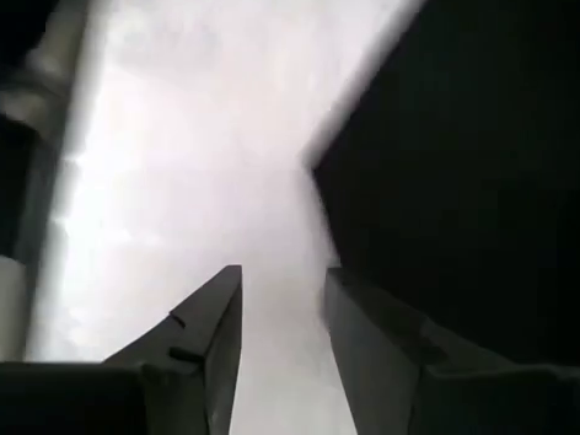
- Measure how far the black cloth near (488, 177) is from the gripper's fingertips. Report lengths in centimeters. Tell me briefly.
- Approximately 10.1 cm.
